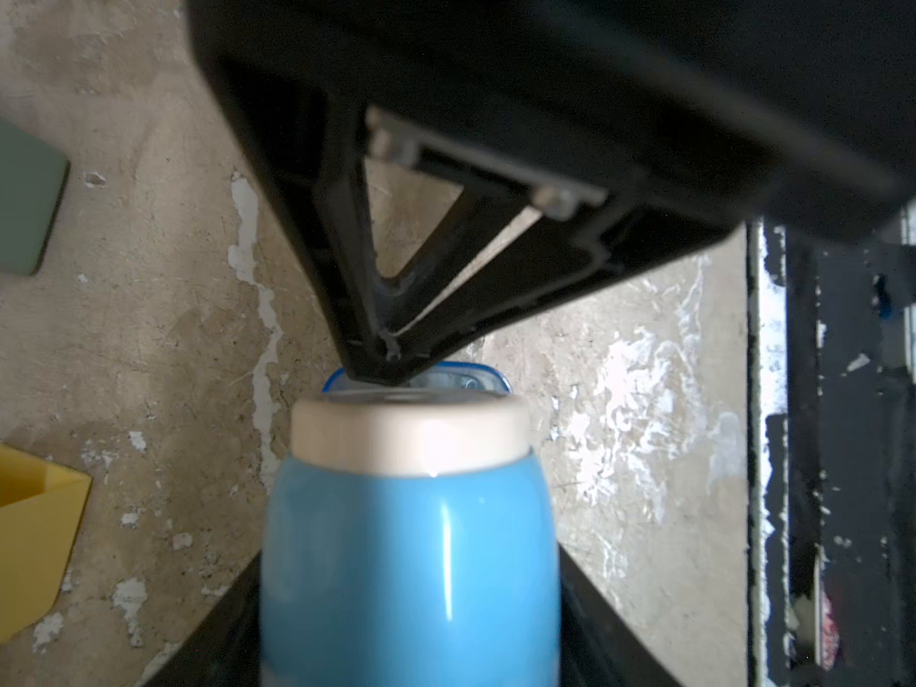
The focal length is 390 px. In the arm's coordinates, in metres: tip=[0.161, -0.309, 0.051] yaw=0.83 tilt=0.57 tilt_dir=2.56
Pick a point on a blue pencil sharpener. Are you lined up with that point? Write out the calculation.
Blue pencil sharpener: at (410, 536)
Where the gripper would land: (417, 555)
Offset right in the image ≈ 0.003 m
Offset up in the image ≈ 0.020 m
Image right, in the arm's axes = (cos(yaw), sin(yaw)) = (cos(0.83), sin(0.83)) = (0.675, 0.738)
Image up, in the arm's axes = (-sin(yaw), cos(yaw)) = (-0.738, 0.675)
Move = offset right · image right + offset up · image up = 0.003 · (0.675, 0.738) + 0.020 · (-0.738, 0.675) = (-0.013, 0.016) m
Goal = tip + move = (0.161, -0.309) + (-0.013, 0.016) = (0.148, -0.293) m
Length of the move = √((-0.013)² + 0.016²) = 0.021 m
Lined up (within 0.02 m)? 0.021 ≥ 0.02, so no
